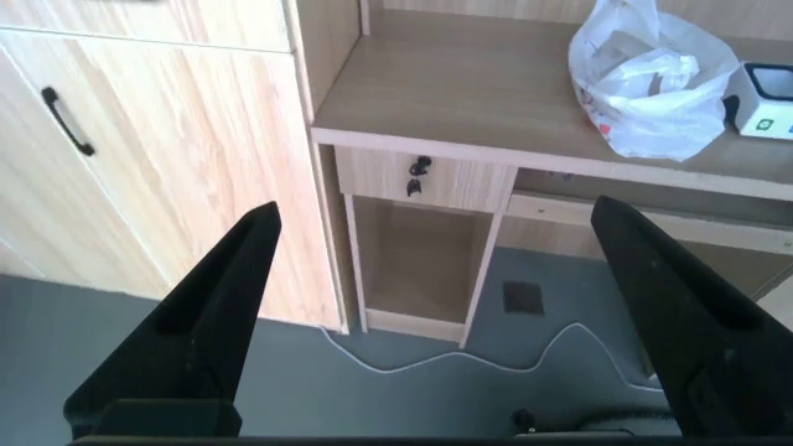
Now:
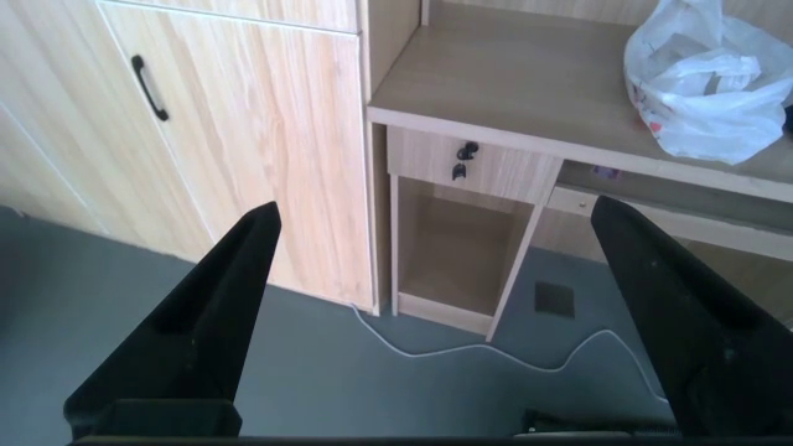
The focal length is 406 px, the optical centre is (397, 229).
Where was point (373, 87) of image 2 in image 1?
[315, 106]
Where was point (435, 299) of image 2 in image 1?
[404, 312]
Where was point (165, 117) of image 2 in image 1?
[90, 151]
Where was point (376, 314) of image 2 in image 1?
[345, 332]
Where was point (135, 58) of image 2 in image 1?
[46, 91]
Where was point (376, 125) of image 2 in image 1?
[322, 146]
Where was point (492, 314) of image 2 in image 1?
[463, 321]
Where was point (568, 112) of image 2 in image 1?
[518, 118]
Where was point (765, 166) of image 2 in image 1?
[710, 159]
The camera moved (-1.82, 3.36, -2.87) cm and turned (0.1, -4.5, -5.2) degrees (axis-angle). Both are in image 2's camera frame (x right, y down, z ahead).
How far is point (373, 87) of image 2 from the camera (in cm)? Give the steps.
In image 1: (315, 106)
Lens distortion: small
With the camera's turn undone = (315, 106) rotated by (-0.1, 4.5, 5.2) degrees = (359, 103)
Disparity in y = 103 - 87 = 16 px
Pixels from centre = 103 - 229 = -126 px
Depth = (focal length × move down - pixels from centre × move ahead) / disparity = (406 × 3.36 - (-126) × (-2.87)) / 16 = (1364.16 - 361.62) / 16 = 1002.54 / 16 = 62.7 cm
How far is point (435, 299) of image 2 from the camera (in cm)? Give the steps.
In image 1: (404, 312)
Lens distortion: small
With the camera's turn undone = (404, 312) rotated by (-0.1, 4.5, 5.2) degrees = (428, 315)
Disparity in y = 315 - 299 = 16 px
Pixels from centre = 315 - 229 = 86 px
Depth = (focal length × move down - pixels from centre × move ahead) / disparity = (406 × 3.36 - 86 × (-2.87)) / 16 = (1364.16 - (-246.82)) / 16 = 1610.98 / 16 = 100.7 cm
